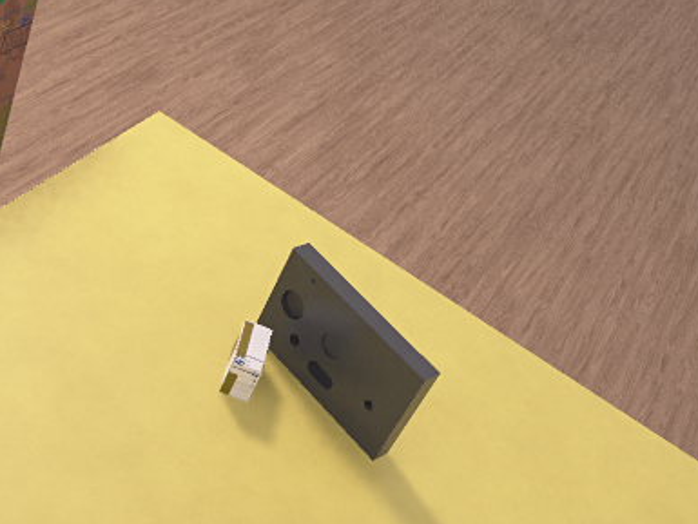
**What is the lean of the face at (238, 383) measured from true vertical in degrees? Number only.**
0

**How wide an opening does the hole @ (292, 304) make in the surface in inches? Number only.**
1

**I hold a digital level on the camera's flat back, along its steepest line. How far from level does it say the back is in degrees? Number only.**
55

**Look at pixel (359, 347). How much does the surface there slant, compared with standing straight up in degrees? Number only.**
0

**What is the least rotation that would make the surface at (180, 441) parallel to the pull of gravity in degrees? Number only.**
90

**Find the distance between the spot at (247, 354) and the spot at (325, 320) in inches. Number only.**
3

